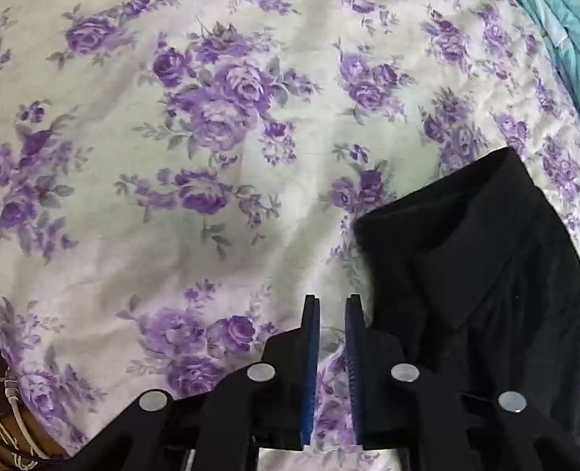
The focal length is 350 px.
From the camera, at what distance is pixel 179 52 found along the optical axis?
0.135m

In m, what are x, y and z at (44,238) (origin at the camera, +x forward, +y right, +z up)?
(0.104, -0.091, -0.002)

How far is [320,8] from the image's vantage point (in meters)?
0.172

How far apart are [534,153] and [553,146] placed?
0.049 m

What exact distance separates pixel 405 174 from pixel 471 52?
15.2 cm

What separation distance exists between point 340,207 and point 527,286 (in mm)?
122

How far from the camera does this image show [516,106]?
244 mm

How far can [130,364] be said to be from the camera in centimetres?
11.3

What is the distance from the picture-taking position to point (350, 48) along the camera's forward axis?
0.579 ft

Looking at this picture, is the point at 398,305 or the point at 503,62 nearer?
the point at 398,305

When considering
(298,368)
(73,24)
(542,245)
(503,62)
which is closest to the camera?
(298,368)

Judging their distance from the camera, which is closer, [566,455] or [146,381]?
[566,455]

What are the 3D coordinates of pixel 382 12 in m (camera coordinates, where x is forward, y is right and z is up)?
(0.193, 0.059, 0.152)

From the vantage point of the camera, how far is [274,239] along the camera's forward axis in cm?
14.0

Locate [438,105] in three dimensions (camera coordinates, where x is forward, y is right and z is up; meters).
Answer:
(0.200, 0.096, 0.086)

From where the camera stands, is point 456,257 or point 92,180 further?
point 456,257

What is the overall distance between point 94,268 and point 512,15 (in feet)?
1.501

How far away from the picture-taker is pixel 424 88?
0.648ft

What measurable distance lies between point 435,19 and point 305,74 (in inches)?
5.81

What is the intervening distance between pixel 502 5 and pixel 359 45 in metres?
0.264

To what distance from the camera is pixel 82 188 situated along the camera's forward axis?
11.3 centimetres

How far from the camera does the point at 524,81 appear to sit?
0.258m

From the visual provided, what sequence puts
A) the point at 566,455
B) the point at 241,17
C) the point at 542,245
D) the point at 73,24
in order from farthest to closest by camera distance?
the point at 542,245 > the point at 241,17 > the point at 73,24 > the point at 566,455
